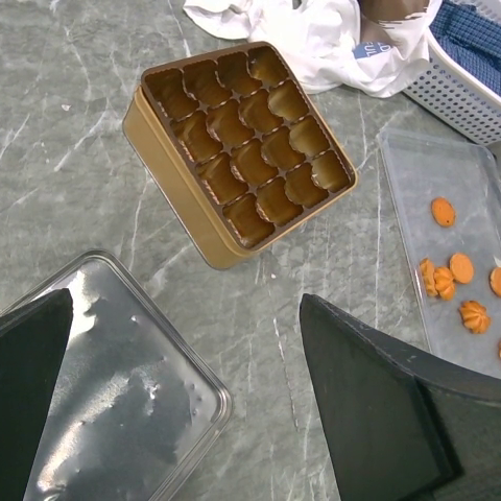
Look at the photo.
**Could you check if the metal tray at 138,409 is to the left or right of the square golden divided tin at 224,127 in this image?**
Left.

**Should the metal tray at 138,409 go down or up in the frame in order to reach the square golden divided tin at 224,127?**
Up.

